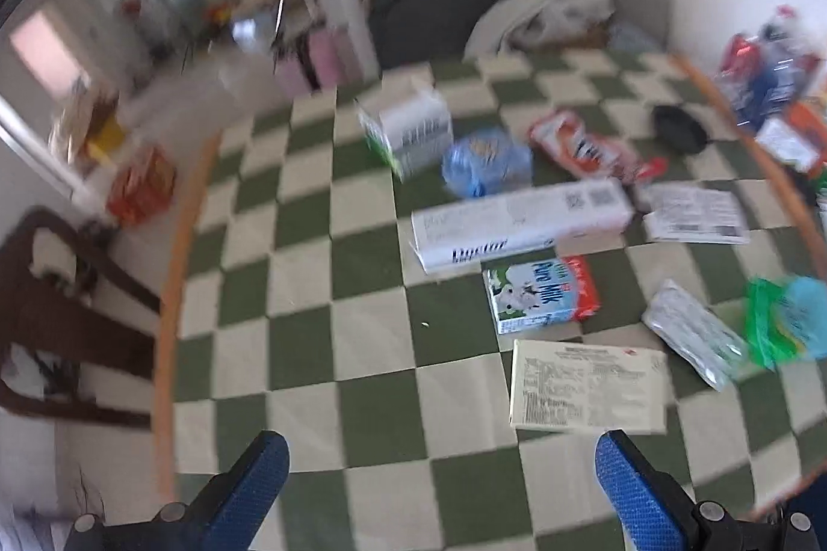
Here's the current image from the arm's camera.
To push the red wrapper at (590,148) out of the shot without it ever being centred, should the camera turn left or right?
left

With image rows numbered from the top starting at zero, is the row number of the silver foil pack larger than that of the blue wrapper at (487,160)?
yes

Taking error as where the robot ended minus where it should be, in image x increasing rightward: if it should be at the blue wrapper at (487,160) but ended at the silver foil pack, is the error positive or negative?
positive

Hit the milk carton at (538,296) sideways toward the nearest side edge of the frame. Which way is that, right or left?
right

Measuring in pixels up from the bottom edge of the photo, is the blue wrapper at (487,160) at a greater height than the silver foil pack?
yes

